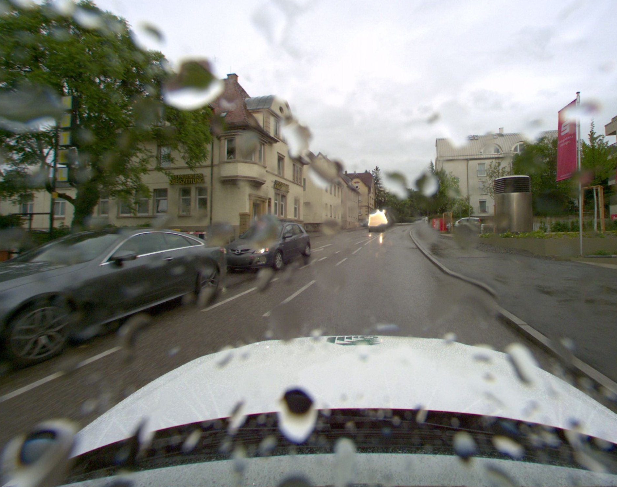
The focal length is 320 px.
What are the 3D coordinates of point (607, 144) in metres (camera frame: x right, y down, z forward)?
(13.54, -4.40, 12.45)

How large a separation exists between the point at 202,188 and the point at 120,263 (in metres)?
20.2

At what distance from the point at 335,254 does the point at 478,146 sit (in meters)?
44.6

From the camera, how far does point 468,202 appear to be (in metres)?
44.3

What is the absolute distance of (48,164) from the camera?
18.1 metres

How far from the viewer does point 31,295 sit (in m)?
3.88

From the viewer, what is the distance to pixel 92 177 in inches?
678

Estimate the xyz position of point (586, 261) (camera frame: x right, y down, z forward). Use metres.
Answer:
(9.10, 0.63, 9.41)

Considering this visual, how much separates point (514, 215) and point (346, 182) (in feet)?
125

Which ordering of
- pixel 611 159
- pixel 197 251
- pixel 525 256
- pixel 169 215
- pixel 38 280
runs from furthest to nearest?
pixel 169 215 > pixel 611 159 > pixel 525 256 > pixel 197 251 > pixel 38 280

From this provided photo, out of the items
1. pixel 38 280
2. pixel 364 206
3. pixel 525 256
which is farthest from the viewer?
pixel 364 206

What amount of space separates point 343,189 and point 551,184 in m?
29.6

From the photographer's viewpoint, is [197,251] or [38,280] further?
[197,251]

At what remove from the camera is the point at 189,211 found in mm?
24245

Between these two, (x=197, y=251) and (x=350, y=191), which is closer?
(x=197, y=251)

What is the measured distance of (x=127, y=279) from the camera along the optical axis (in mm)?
4904

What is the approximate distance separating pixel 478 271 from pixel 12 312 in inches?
346

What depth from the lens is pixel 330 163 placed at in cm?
5293

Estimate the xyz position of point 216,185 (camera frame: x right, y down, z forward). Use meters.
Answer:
(-6.43, -4.19, 23.40)

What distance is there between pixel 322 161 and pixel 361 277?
4745 centimetres

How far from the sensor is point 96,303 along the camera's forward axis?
454 centimetres

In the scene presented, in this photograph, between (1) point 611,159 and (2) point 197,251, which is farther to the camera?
(1) point 611,159

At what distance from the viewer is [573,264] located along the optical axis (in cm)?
882
